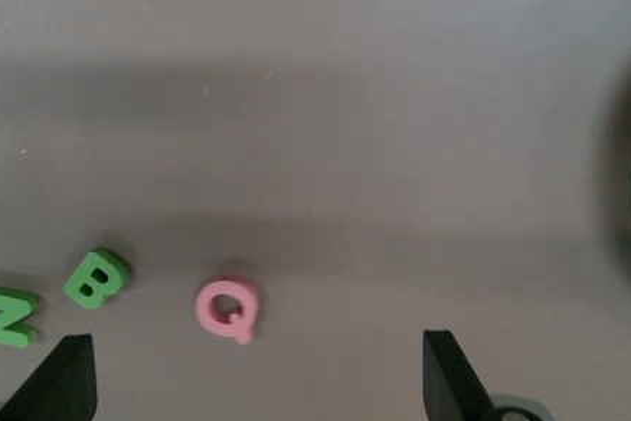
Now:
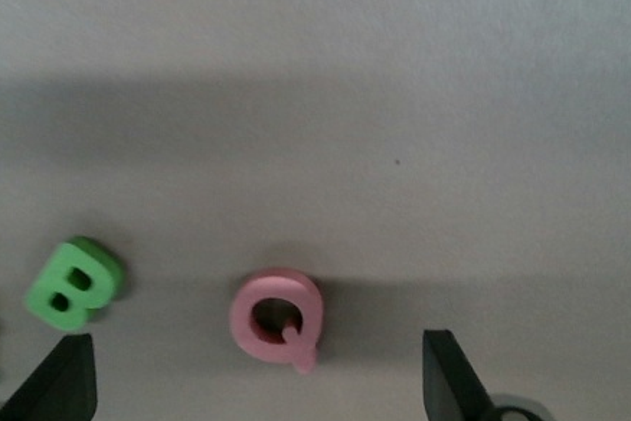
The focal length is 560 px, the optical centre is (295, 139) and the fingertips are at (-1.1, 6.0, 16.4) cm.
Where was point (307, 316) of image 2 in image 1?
[247, 307]
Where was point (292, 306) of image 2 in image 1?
[236, 300]
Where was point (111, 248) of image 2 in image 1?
[122, 256]
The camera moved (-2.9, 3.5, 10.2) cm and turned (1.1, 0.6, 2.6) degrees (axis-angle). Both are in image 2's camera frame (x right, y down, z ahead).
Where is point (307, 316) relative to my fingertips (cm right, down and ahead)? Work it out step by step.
In image 1: (247, 307)
Lens distortion: small
Without the rotation = (247, 307) rotated by (-1.1, -0.6, -2.6) degrees = (249, 321)
Parallax in x = 249 - 307 = -58 px
Pixels from centre = 249 - 295 = -46 px
Depth = (focal length · move right - pixels from centre · move ahead) / parallax = (560 · (-2.9) - (-46) · 10.2) / (-58) = (-1624 - (-469.2)) / (-58) = -1154.8 / (-58) = 19.9 cm
Right of the camera = (x - centre x) · depth / focal length = (307 - 295) · 19.9 / 560 = 0.4 cm
Down from the camera = (y - centre y) · depth / focal length = (316 - 139) · 19.9 / 560 = 6.3 cm
From the fingertips = (right, down, depth) - fingertips = (0.4, 6.3, 19.9) - (-1.1, 6.0, 16.4) = (1.5, 0.3, 3.5) cm
If I closed now, would that point be between the fingertips? no
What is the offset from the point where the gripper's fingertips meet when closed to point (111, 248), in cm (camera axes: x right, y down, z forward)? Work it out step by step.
In image 1: (122, 256)
Lens distortion: small
Without the rotation = (122, 256) rotated by (-1.1, -0.6, -2.6) degrees = (121, 276)
Parallax in y = 276 - 248 = 28 px
Pixels from centre = 276 - 139 = 137 px
Depth = (focal length · move down - pixels from centre · move ahead) / parallax = (560 · 3.5 - 137 · 10.2) / 28 = (1960 - 1397.4) / 28 = 562.6 / 28 = 20.1 cm
Right of the camera = (x - centre x) · depth / focal length = (111 - 295) · 20.1 / 560 = -6.6 cm
Down from the camera = (y - centre y) · depth / focal length = (248 - 139) · 20.1 / 560 = 3.9 cm
From the fingertips = (right, down, depth) - fingertips = (-6.6, 3.9, 20.1) - (-1.1, 6.0, 16.4) = (-5.5, -2.1, 3.7) cm
If I closed now, would that point be between the fingertips? no
